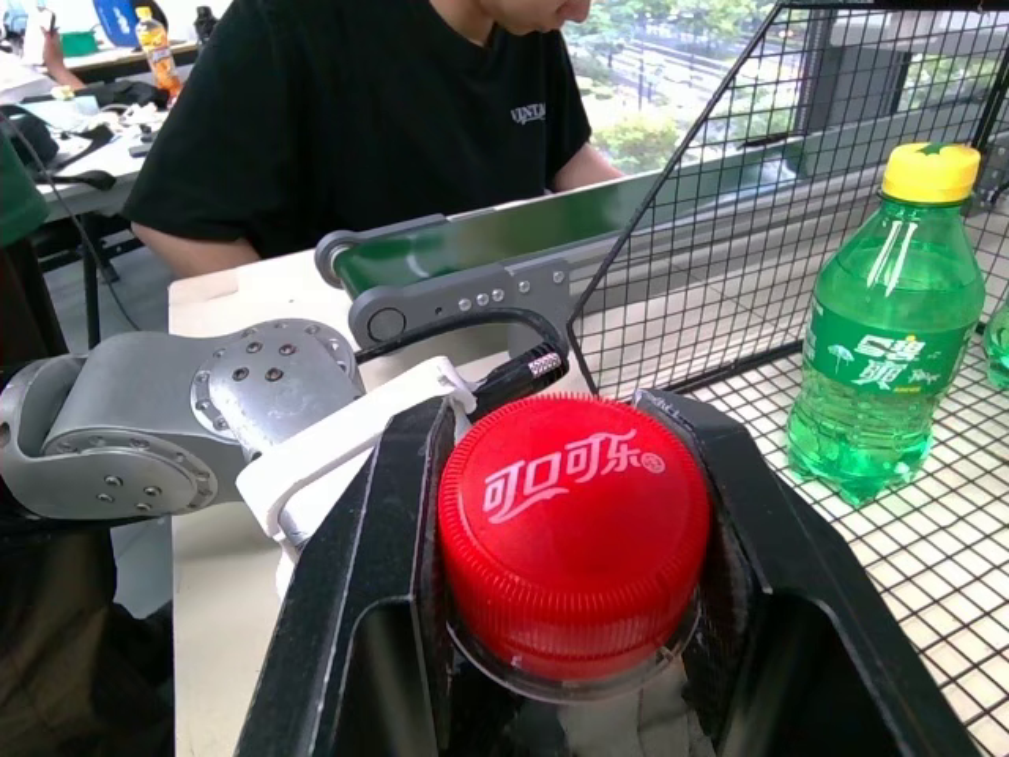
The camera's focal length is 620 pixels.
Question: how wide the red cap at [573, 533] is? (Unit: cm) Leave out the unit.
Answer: 2.9

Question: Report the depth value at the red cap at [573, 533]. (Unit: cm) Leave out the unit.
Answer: 6.6

